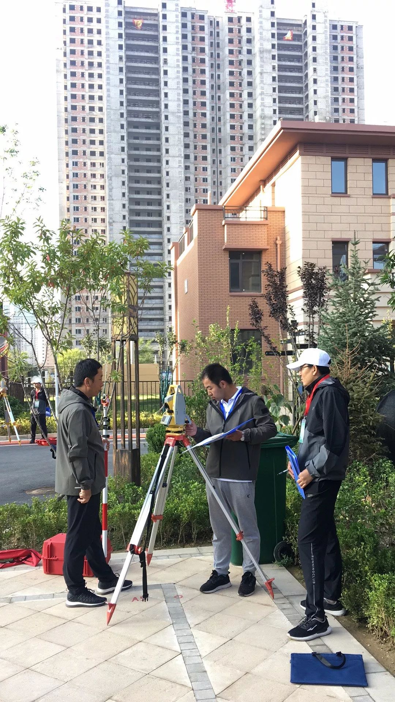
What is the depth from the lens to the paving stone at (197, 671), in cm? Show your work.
Edge pixels: (193, 663), (197, 681)
Physical size across the view: about 11.6 cm
Apparent size = sqrt((197 - 193)^2 + (681 - 663)^2) = 18 px
Focal length: about 580 px
Distance = focal length * physical size / apparent size = 580 * 11.6 / 18 = 373.8 cm
